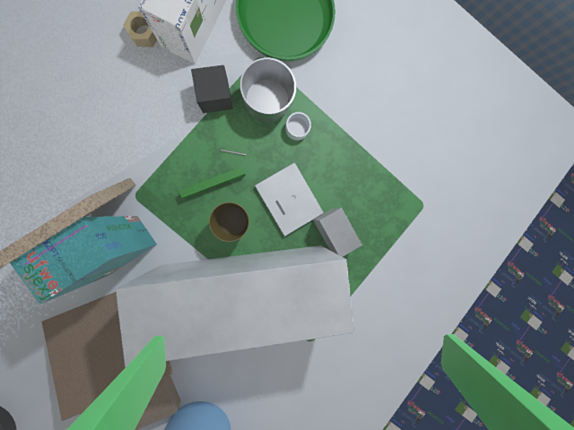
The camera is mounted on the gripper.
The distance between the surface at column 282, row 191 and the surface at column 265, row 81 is 17 cm.
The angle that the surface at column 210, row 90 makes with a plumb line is 90 deg.
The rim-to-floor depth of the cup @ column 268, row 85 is 5 cm.
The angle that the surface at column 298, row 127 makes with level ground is 0 deg.
